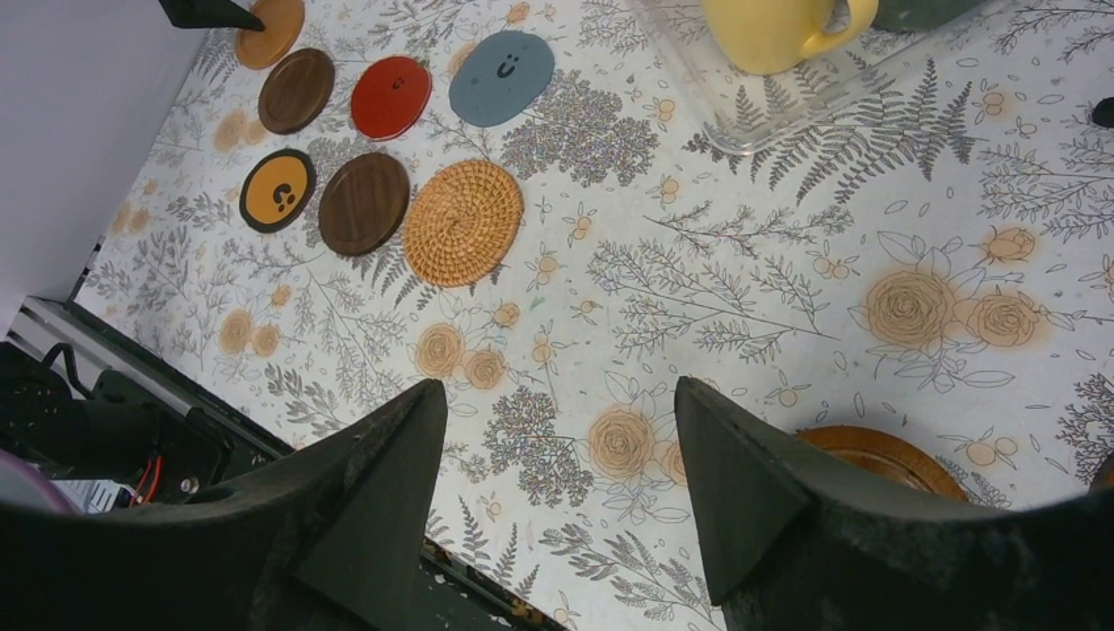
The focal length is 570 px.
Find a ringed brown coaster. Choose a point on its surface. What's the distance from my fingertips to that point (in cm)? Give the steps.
Where the fingertips would meet: at (559, 392), depth ≈ 14.9 cm
Ringed brown coaster: at (465, 213), depth ≈ 41.7 cm
Forward = object depth - fingertip depth = 41.7 - 14.9 = 26.8 cm
Right of the fingertips ≈ -7.0 cm
Down from the fingertips ≈ -9.8 cm
Total distance = sqrt(forward^2 + right^2 + down^2) = sqrt(26.8^2 + (-7.0)^2 + (-9.8)^2) = 29.4 cm
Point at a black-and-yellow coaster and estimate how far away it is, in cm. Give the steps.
Pixel: (280, 183)
Edges: (252, 226), (301, 153)
Apparent size = sqrt((301 - 252)^2 + (226 - 153)^2) = 88 px
Real size ≈ 8.0 cm
Depth = focal length * real size / apparent size = 570 * 8.0 / 88 = 51.8 cm
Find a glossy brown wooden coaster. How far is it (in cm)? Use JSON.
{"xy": [868, 447], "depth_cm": 27.8}
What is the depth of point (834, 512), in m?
0.063
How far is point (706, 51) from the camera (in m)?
0.378
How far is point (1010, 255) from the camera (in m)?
0.283
